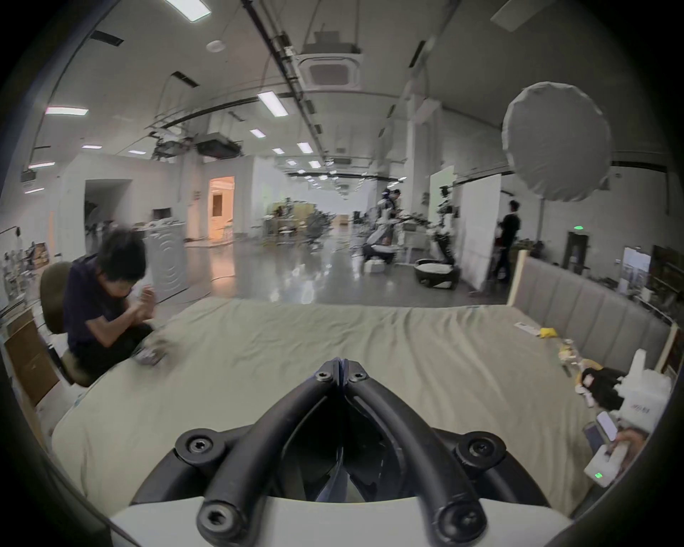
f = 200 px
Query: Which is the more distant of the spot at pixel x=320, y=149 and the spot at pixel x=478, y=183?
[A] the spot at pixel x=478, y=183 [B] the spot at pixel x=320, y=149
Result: [B]
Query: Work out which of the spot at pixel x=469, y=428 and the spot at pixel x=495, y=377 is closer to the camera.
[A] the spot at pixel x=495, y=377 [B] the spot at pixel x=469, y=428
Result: [B]
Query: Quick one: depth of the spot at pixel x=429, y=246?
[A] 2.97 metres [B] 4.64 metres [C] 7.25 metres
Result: [B]
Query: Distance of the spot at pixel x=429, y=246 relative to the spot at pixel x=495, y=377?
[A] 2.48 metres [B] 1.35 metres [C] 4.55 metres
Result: [C]
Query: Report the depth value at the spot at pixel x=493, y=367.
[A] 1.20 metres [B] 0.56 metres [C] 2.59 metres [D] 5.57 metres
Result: [B]
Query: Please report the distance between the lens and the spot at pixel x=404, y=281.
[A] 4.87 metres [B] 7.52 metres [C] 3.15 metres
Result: [C]
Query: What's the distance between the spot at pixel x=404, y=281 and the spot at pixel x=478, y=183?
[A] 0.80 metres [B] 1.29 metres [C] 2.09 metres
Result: [C]
